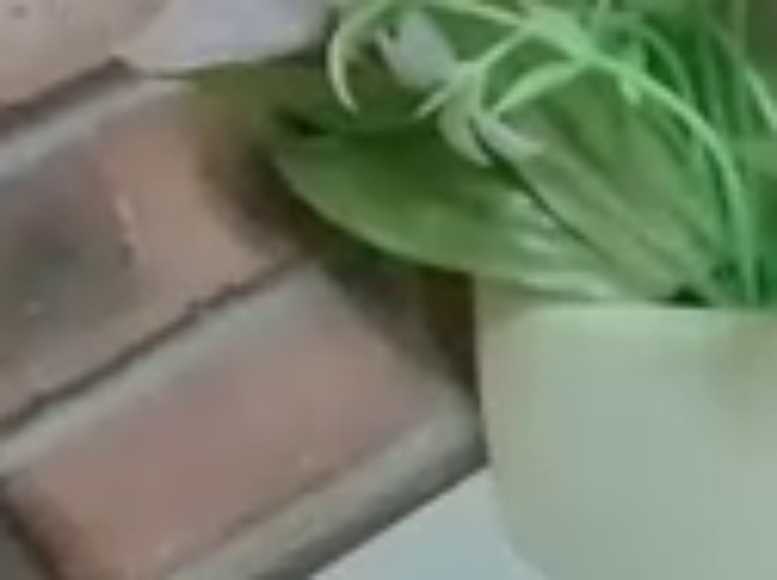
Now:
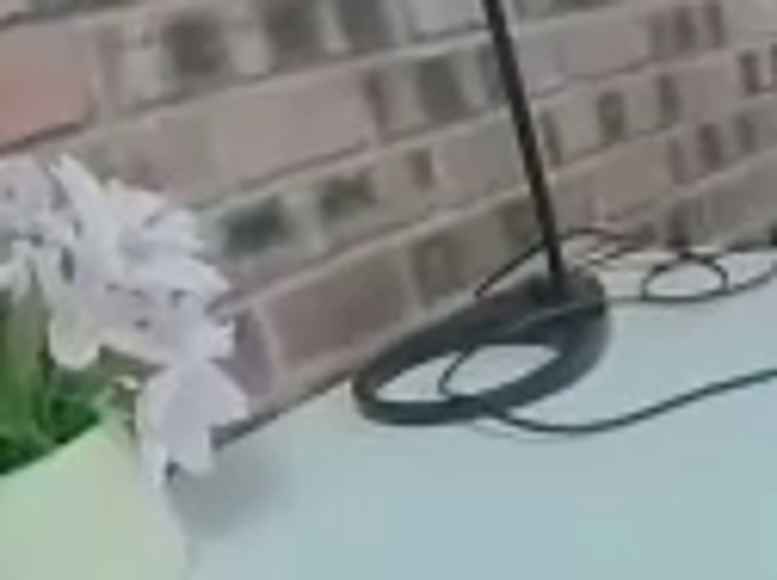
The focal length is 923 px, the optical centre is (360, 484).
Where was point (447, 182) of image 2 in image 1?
out of view
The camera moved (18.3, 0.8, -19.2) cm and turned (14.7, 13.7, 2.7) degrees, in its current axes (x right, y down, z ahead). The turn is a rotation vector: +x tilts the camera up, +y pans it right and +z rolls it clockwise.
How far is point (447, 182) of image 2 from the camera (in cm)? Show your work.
Match in image 1: out of view, so can't triangulate
Estimated depth ≈ 65.1 cm
